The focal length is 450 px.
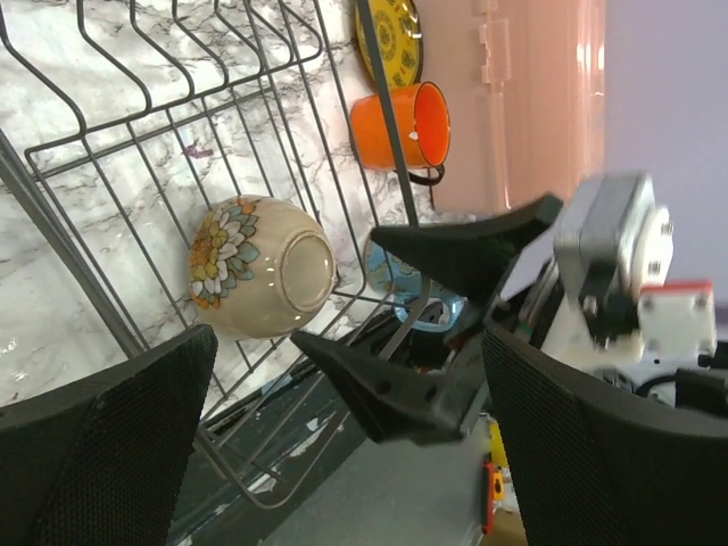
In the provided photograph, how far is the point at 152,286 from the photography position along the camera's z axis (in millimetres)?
313

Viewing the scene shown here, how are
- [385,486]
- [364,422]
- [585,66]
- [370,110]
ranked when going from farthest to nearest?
[385,486] > [585,66] > [370,110] > [364,422]

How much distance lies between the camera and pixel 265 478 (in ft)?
1.343

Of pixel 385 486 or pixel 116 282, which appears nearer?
pixel 116 282

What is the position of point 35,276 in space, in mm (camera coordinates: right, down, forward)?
(-190, -1, 253)

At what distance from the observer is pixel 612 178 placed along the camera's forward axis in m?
0.161

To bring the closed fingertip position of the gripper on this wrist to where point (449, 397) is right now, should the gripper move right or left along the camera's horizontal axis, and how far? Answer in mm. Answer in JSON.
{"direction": "right", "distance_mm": 38}

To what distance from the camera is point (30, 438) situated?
69 millimetres

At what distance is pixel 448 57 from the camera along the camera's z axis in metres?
0.575

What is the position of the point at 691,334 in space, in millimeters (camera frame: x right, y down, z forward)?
(100, 17, 136)

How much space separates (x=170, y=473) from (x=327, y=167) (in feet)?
1.269

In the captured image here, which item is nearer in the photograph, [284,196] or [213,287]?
[213,287]

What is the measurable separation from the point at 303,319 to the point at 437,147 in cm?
28.2

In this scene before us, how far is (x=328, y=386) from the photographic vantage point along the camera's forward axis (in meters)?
0.485

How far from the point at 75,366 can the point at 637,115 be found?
30.57 inches

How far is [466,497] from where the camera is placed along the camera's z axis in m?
0.858

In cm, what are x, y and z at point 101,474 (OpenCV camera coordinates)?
(-5.3, 3.9, 8.8)

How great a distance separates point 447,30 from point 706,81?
1.238 ft

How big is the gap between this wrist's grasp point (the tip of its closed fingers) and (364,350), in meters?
0.397

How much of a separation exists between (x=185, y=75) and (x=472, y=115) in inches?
14.85

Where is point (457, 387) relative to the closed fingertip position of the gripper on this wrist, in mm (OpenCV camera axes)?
(42, 24, 26)

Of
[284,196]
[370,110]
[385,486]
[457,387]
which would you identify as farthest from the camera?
[385,486]

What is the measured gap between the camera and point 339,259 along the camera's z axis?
1.614 feet

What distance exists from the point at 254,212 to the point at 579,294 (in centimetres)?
22.1

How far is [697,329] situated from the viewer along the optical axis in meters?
0.133

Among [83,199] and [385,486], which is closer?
[83,199]

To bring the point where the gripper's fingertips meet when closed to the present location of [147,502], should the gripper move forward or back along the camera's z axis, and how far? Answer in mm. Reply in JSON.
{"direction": "back", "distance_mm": 44}
